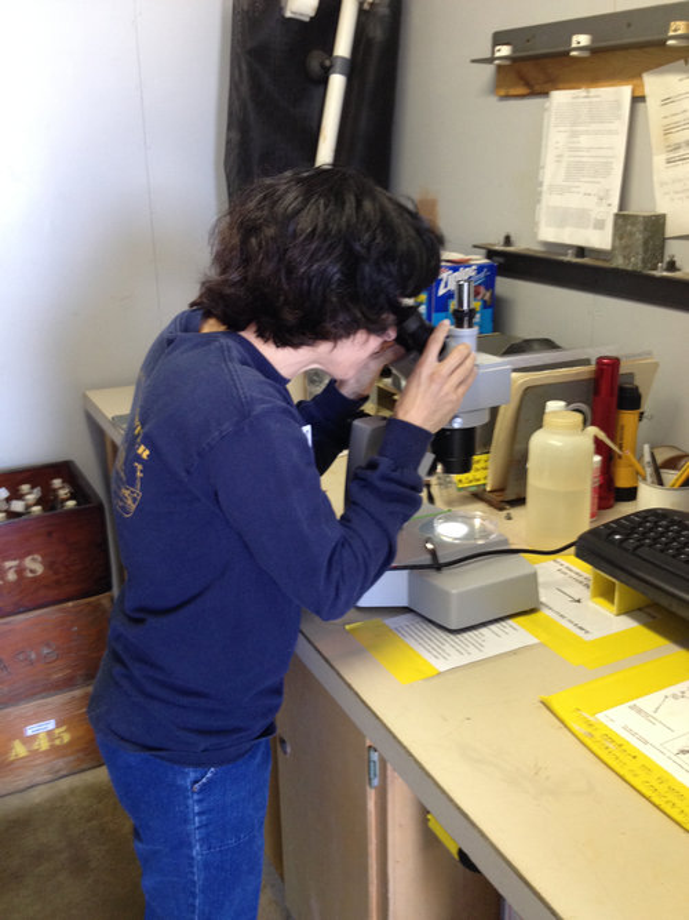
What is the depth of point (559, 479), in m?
1.281
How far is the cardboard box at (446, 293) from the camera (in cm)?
184.7
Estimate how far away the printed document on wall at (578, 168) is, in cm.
168.3
